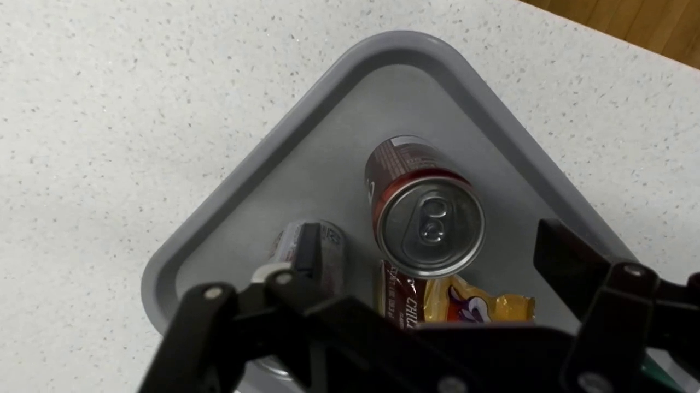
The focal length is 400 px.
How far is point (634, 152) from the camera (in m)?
0.294
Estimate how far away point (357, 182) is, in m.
0.295
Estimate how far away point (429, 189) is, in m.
0.188
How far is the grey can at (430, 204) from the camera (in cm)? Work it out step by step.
Real size ≈ 5.1 cm
Edge pixels: (371, 214), (477, 197)
Size in the image = √((477 - 371)² + (214 - 197)²) = 107 px
Depth = focal length × real size / size in the image = 400 × 5.1 / 107 = 19.1 cm
